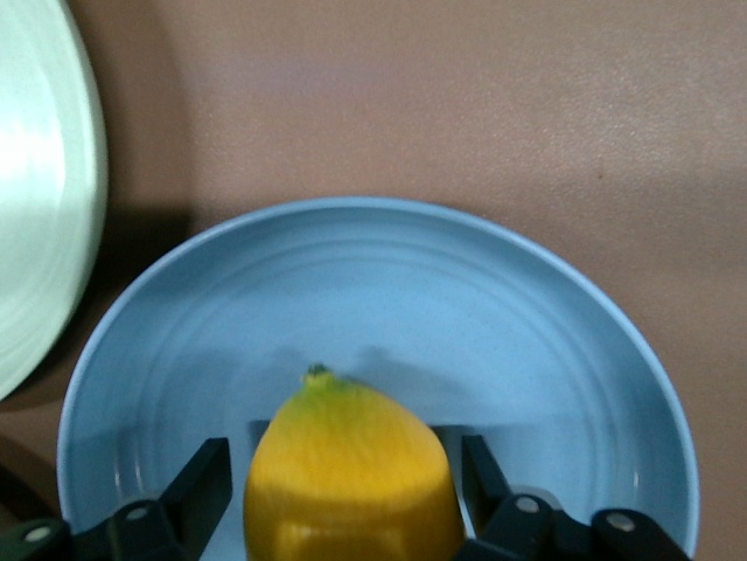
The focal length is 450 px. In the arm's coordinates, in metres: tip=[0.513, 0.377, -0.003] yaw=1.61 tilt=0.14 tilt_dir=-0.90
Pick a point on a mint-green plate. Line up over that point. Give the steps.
Mint-green plate: at (53, 146)
Where the gripper would land: (347, 443)
Error right in the image ≈ -0.090 m
Error up in the image ≈ 0.106 m
Image right, in the arm's axes = (cos(yaw), sin(yaw)) = (cos(1.61), sin(1.61)) = (-0.039, 0.999)
Image up, in the arm's axes = (-sin(yaw), cos(yaw)) = (-0.999, -0.039)
Move = error right · image right + error up · image up = -0.090 · (-0.039, 0.999) + 0.106 · (-0.999, -0.039) = (-0.102, -0.094) m
Goal = tip + move = (0.513, 0.377) + (-0.102, -0.094) = (0.411, 0.283) m
Distance to move = √((-0.102)² + (-0.094)²) = 0.139 m
Lined up before the move (within 0.02 m)? 0.139 ≥ 0.02, so no
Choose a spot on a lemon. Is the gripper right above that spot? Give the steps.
Lemon: at (348, 479)
Where the gripper would land: (347, 443)
Error right in the image ≈ 0.010 m
Error up in the image ≈ 0.023 m (as if seen from straight overhead; perspective puts the point's pixel below the landing spot)
Image right, in the arm's axes = (cos(yaw), sin(yaw)) = (cos(1.61), sin(1.61)) = (-0.039, 0.999)
Image up, in the arm's axes = (-sin(yaw), cos(yaw)) = (-0.999, -0.039)
Move = error right · image right + error up · image up = 0.010 · (-0.039, 0.999) + 0.023 · (-0.999, -0.039) = (-0.023, 0.009) m
Goal = tip + move = (0.513, 0.377) + (-0.023, 0.009) = (0.490, 0.386) m
Distance to move = √((-0.023)² + 0.009²) = 0.025 m
Lined up (within 0.02 m)? 0.025 ≥ 0.02, so no
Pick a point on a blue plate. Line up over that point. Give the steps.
Blue plate: at (424, 300)
Where the gripper would land: (347, 443)
Error right in the image ≈ 0.027 m
Error up in the image ≈ 0.057 m
Image right, in the arm's axes = (cos(yaw), sin(yaw)) = (cos(1.61), sin(1.61)) = (-0.039, 0.999)
Image up, in the arm's axes = (-sin(yaw), cos(yaw)) = (-0.999, -0.039)
Move = error right · image right + error up · image up = 0.027 · (-0.039, 0.999) + 0.057 · (-0.999, -0.039) = (-0.058, 0.025) m
Goal = tip + move = (0.513, 0.377) + (-0.058, 0.025) = (0.455, 0.402) m
Distance to move = √((-0.058)² + 0.025²) = 0.063 m
Lined up before the move (within 0.02 m)? 0.063 ≥ 0.02, so no
